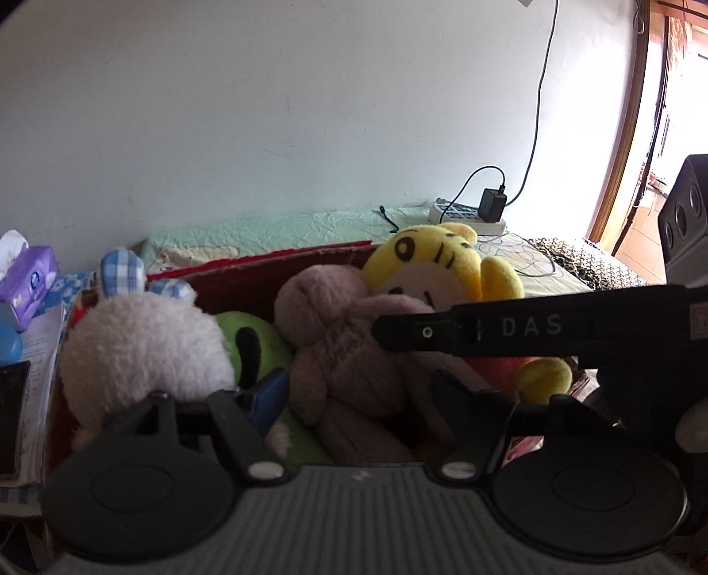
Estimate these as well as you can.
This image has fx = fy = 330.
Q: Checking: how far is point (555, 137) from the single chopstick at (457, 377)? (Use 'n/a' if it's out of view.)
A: n/a
Q: Give a pixel on a bear, and its distance along the optical axis in cm. (Use 'n/a' if it's out of view.)
A: (336, 354), 16.8 cm
Q: Locate a wall and estimate the distance from the camera (cm). (Use 'n/a' if it's out of view.)
A: (266, 111), 48.5 cm
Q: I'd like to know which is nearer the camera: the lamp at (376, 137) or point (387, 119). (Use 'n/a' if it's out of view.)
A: n/a
Q: Which is at less depth: point (564, 105) or point (318, 219)?
A: It looks like point (318, 219) is nearer.
Q: At which pixel can you see a green toy, and how far away, in cm? (Use 'n/a' if it's out of view.)
A: (248, 341), 12.6 cm
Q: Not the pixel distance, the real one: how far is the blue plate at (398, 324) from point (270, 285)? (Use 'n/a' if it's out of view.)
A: n/a
